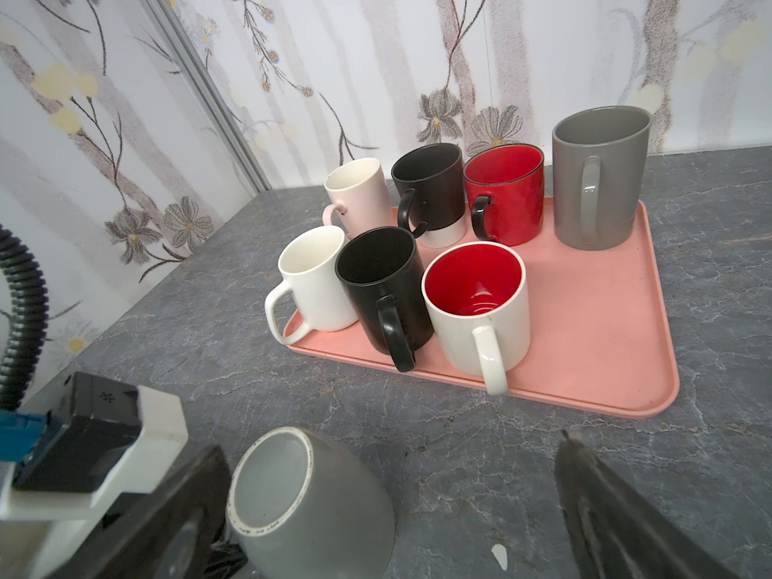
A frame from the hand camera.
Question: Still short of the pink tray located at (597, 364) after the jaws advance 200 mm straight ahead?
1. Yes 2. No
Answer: 2.

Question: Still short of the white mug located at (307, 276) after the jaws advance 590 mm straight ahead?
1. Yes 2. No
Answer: 2.

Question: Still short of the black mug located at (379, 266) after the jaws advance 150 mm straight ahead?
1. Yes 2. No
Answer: 1.

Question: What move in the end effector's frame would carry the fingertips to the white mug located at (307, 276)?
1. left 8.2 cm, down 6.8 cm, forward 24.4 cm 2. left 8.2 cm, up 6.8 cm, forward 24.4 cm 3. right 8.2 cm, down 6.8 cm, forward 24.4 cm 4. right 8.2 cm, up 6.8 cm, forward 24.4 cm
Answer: 1.

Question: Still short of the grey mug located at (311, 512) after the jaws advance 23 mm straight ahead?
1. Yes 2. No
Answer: 1.

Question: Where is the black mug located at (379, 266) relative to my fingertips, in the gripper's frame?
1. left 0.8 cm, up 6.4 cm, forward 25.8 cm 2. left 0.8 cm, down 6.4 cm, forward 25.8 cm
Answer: 2.

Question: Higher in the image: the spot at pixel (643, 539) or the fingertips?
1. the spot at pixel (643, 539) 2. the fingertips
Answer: 2.

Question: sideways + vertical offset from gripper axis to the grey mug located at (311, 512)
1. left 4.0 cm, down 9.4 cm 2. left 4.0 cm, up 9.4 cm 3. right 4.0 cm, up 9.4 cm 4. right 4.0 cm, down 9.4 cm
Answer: 1.

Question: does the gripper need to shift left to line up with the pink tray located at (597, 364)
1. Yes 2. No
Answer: 2.

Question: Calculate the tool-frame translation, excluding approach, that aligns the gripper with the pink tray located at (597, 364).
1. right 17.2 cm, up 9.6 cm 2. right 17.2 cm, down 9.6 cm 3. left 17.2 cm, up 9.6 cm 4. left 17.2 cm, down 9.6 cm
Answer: 2.

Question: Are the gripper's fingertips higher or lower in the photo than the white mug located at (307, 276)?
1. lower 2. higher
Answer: 1.

